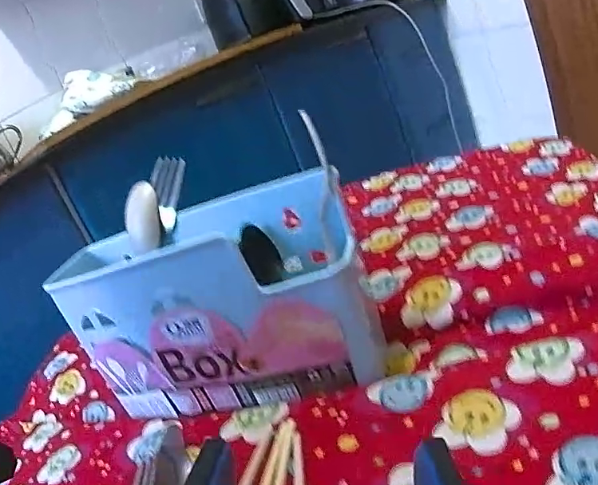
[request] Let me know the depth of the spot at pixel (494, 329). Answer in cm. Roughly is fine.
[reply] 28 cm
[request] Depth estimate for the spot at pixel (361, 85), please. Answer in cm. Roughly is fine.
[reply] 118 cm
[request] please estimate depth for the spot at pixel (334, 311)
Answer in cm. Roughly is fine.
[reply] 25 cm
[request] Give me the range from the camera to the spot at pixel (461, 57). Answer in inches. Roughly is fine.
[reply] 57 in
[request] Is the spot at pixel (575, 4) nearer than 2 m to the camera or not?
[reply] yes
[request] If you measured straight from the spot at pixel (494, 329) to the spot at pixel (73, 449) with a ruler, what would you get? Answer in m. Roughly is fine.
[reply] 0.30 m
